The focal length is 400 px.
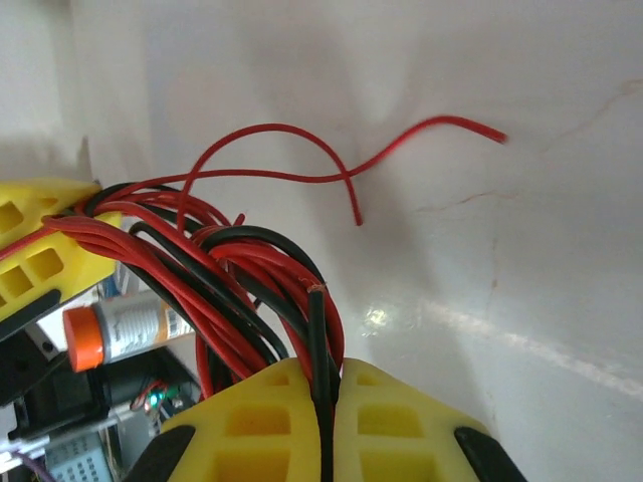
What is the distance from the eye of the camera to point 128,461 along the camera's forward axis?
0.77m

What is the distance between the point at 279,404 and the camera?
7.1cm

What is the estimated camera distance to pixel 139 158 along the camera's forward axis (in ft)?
1.46

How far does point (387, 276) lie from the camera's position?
0.19 meters

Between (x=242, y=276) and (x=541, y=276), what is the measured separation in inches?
4.21

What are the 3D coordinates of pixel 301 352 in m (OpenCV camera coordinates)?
(-0.004, 0.024, 0.085)

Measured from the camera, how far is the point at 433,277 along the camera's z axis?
17.4cm

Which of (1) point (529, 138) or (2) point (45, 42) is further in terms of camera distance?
(2) point (45, 42)

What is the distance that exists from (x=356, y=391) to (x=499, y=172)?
4.19 inches

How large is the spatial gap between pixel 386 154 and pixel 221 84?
16.1cm

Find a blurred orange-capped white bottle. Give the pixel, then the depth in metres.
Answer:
(127, 323), 0.326 metres

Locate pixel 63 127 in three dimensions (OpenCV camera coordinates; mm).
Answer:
(-429, -191, 656)

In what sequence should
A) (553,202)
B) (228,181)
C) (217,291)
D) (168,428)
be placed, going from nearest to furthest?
1. (168,428)
2. (217,291)
3. (553,202)
4. (228,181)

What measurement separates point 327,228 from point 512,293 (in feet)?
0.34

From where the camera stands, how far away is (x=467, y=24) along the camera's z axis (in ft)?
0.48

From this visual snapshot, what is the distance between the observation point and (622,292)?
12.2cm

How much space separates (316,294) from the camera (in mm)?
79
